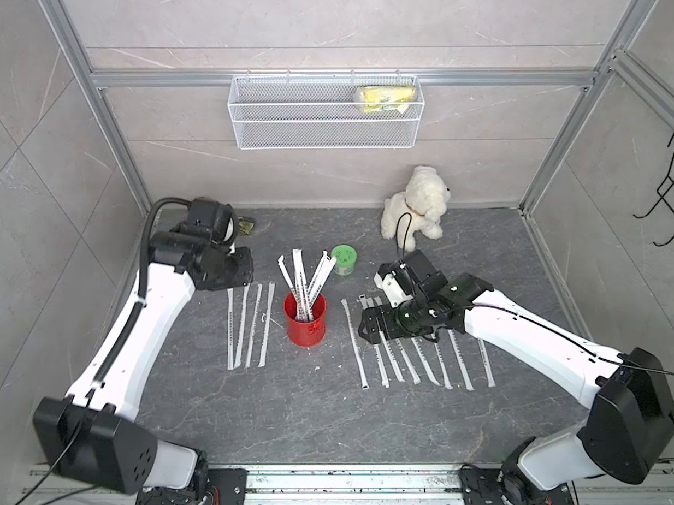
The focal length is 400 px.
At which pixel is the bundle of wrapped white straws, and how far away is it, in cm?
(304, 291), 89.6 cm
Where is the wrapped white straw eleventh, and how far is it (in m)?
(247, 287), 1.039 m
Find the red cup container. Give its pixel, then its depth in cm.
(307, 334), 88.7 cm
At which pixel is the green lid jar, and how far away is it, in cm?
(346, 256), 105.0 cm
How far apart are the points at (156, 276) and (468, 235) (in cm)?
92.4
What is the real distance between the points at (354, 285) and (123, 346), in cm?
69.5
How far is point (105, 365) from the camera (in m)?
0.425
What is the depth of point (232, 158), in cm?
112.8
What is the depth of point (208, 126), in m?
1.052
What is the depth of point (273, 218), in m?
1.209
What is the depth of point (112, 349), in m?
0.437
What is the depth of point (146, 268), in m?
0.508
